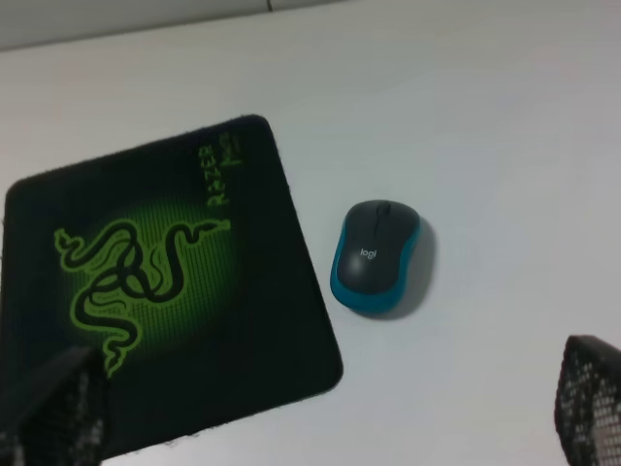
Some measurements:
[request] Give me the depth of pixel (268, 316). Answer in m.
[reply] About 0.428 meters.
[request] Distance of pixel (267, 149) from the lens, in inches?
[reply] I'd estimate 20.3 inches.
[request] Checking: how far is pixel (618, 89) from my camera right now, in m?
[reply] Maybe 0.494 meters.
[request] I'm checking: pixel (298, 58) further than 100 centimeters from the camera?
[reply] no
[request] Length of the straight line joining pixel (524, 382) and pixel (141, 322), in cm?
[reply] Straight line: 27.3 centimeters.
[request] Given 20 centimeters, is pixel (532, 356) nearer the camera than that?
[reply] no
